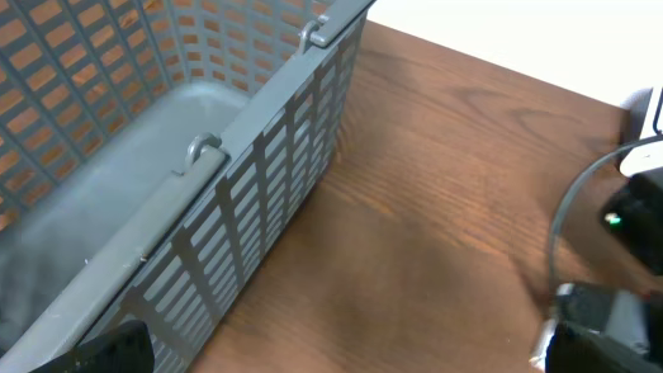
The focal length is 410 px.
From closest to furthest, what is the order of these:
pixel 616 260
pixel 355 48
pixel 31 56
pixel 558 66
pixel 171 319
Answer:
pixel 171 319
pixel 355 48
pixel 31 56
pixel 616 260
pixel 558 66

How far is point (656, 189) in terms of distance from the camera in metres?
0.294

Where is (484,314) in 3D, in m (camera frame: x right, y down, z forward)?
(0.165, 0.137, 0.430)

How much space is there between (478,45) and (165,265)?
24.49 inches

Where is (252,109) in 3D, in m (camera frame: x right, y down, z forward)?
(-0.038, -0.037, 0.203)

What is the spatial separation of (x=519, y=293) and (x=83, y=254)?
0.461m

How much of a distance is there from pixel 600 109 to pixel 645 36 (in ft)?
0.379

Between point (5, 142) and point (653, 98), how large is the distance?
736mm

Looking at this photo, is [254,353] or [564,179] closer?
[254,353]

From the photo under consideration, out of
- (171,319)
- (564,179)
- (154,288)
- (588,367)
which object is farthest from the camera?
(564,179)

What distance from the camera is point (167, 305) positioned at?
23.0 cm

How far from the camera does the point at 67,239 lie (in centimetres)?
42.7

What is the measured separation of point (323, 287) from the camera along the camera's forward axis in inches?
17.33

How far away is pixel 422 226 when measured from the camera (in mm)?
488

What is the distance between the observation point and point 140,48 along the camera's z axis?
46.5 centimetres

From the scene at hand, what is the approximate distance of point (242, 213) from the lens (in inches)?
10.81

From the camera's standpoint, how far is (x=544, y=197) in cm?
52.0

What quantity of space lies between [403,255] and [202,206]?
1.011ft

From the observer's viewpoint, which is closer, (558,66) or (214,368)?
(214,368)

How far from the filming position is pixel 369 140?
1.837ft

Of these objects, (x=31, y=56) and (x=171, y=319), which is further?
(x=31, y=56)

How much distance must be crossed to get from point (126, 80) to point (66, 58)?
78mm

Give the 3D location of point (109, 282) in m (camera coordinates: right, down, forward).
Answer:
(-0.076, 0.033, 0.144)
